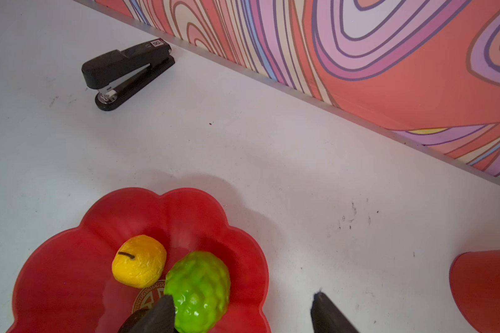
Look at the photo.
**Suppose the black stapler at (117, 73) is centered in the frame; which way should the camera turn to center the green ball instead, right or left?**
right

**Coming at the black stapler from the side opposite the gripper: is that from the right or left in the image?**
left

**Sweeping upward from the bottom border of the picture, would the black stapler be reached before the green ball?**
no

